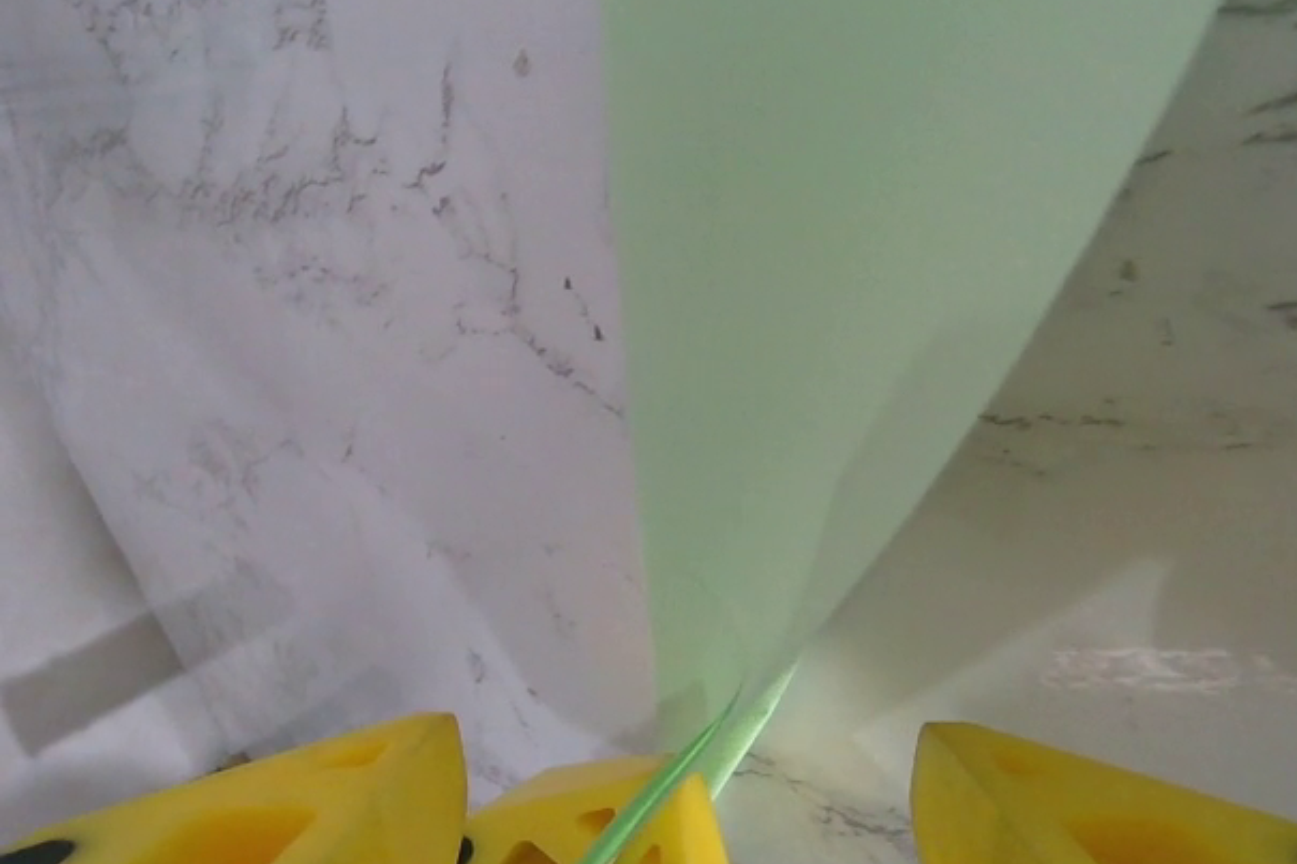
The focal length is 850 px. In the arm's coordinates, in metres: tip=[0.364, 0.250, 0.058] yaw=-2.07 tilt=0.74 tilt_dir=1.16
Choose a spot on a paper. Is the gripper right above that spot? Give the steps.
Paper: pixel (858, 236)
Going straight down, the gripper lands at: (900, 577)
Error right in the picture ≈ -0.012 m
Error up in the picture ≈ 0.048 m
Picture right, in the arm's axes = (cos(yaw), sin(yaw)) = (cos(-2.07), sin(-2.07)) = (-0.479, -0.878)
Picture up, in the arm's axes = (-sin(yaw), cos(yaw)) = (0.878, -0.479)
Move = error right * picture right + error up * picture up = -0.012 * (-0.479, -0.878) + 0.048 * (0.878, -0.479) = (0.048, -0.012) m
Goal = tip + move = (0.364, 0.250) + (0.048, -0.012) = (0.412, 0.238) m
Distance to move = sqrt(0.048^2 + (-0.012)^2) = 0.049 m
Lined up (within 0.02 m)? 0.049 >= 0.02, so no
